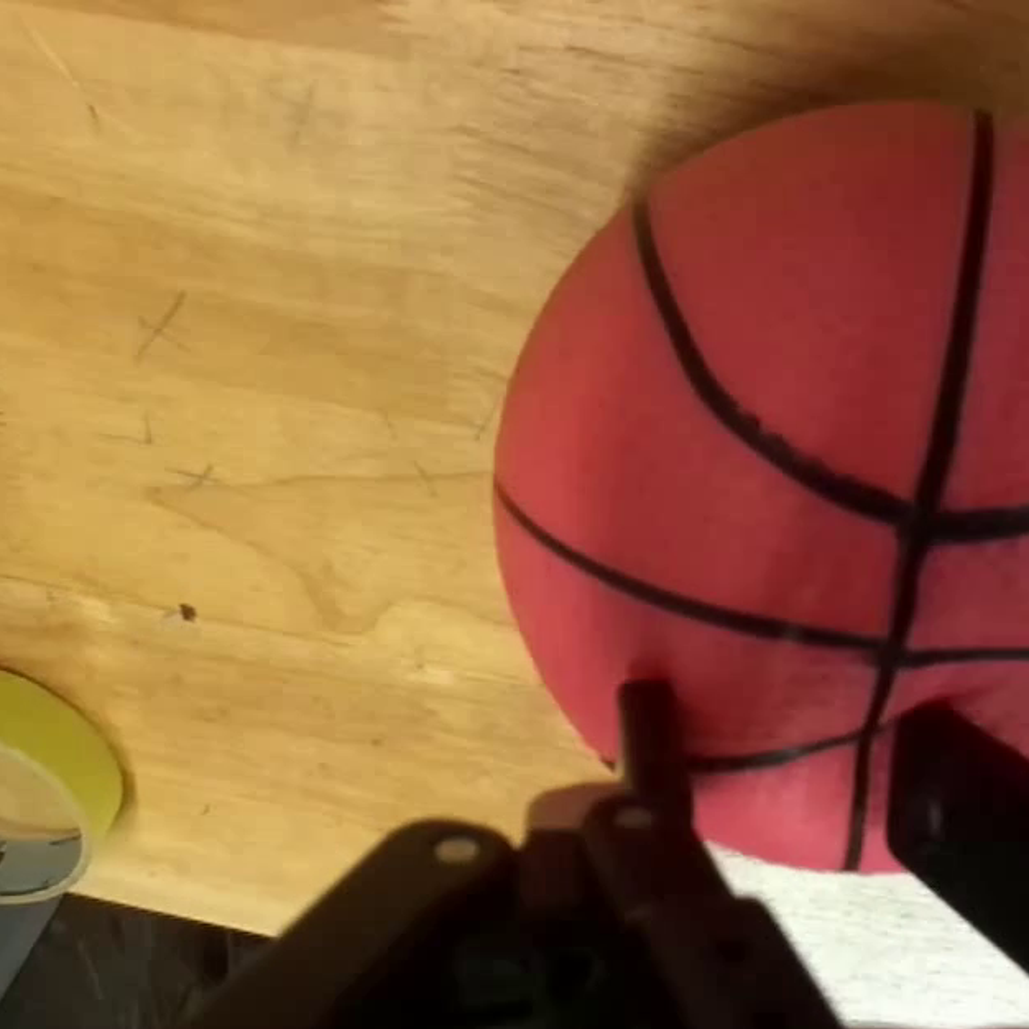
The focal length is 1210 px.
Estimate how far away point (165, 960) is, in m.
1.571
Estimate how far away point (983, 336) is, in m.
0.142
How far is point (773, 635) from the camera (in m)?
0.155
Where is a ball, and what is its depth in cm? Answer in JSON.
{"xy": [896, 457], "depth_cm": 14.5}
